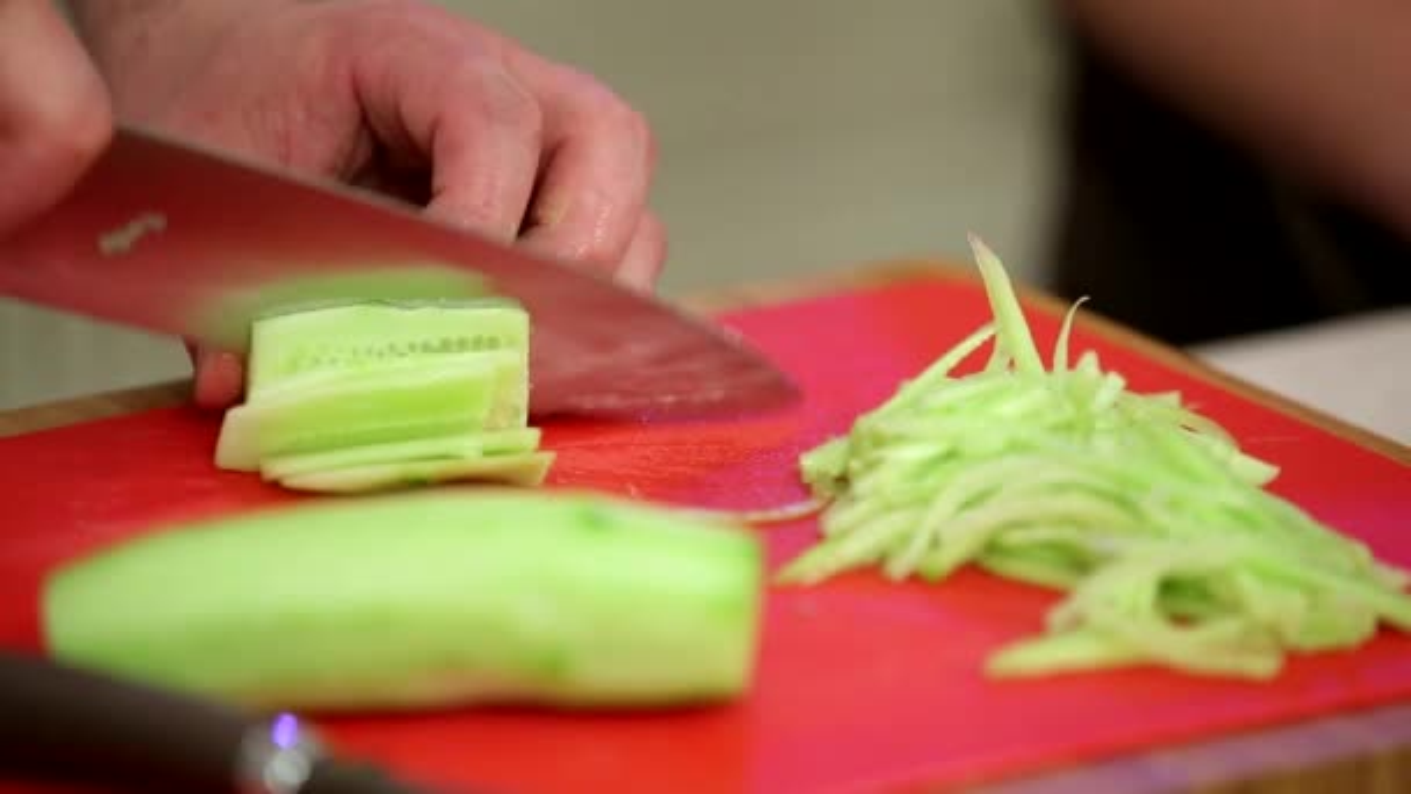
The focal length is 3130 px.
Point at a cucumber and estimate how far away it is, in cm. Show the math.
Position in the image: (425, 607)
Endpoints: (42, 607), (760, 600)
Apparent size = sqrt((760 - 42)**2 + (607 - 600)**2) = 718 px
Actual size ~ 13.0 cm
Distance from the camera = focal length * actual size / apparent size = 3130 * 13.0 / 718 = 56.7 cm
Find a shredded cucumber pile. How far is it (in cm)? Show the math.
Position in the image: (1091, 516)
Endpoints: (827, 442), (1407, 628)
Apparent size = sqrt((1407 - 827)**2 + (628 - 442)**2) = 609 px
Actual size ~ 12.4 cm
Distance from the camera = focal length * actual size / apparent size = 3130 * 12.4 / 609 = 63.7 cm
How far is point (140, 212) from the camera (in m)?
0.681
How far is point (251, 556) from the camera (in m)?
0.573
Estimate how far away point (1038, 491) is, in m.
0.638
